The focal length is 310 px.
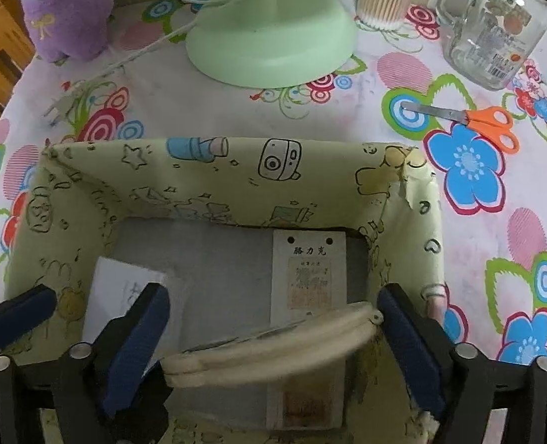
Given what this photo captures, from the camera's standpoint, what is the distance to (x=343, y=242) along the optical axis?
0.587ft

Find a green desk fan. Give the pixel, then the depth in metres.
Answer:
(270, 39), 0.241 metres

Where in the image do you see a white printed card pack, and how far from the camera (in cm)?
(310, 269), 17.4 cm

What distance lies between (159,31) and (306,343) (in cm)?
34.6

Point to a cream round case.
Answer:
(270, 349)

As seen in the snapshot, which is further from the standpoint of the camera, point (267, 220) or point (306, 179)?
point (267, 220)

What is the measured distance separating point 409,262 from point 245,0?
0.820 ft

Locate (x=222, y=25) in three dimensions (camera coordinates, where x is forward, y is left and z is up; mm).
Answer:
(247, 48, 186)

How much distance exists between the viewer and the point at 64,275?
146mm

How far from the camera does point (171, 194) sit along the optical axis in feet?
0.499

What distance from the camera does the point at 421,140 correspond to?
22.7 cm

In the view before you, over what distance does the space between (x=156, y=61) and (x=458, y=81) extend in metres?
0.309

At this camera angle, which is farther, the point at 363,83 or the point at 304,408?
the point at 363,83

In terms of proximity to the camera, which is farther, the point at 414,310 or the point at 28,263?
the point at 28,263

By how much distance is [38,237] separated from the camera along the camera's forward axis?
0.415 feet

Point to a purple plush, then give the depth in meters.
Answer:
(65, 4), 0.207 meters

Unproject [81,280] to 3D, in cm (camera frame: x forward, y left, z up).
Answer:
(16.1, 11.8, -3.7)

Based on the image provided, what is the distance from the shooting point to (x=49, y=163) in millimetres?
131

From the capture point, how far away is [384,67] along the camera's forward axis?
251 millimetres

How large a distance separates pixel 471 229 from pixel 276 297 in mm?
158

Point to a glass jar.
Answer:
(500,24)

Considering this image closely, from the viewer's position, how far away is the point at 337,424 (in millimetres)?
148
